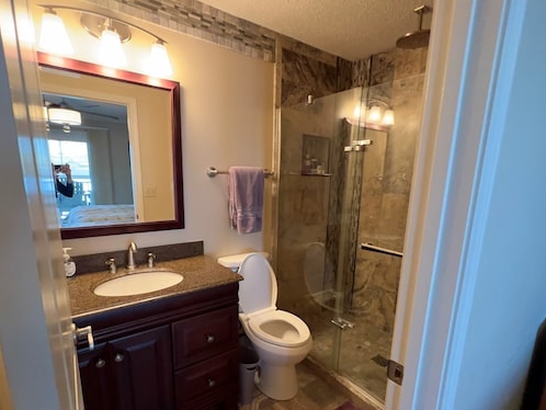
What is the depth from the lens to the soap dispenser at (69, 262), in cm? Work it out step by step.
Edge pixels: (67, 247), (71, 277)
Real size across the view ≈ 15.3 cm
Size in the image = √((71 - 67)² + (277 - 247)²) = 30 px
Focal length ≈ 300 px
Distance from the camera = focal length · real size / size in the image = 300 · 15.3 / 30 = 153.0 cm
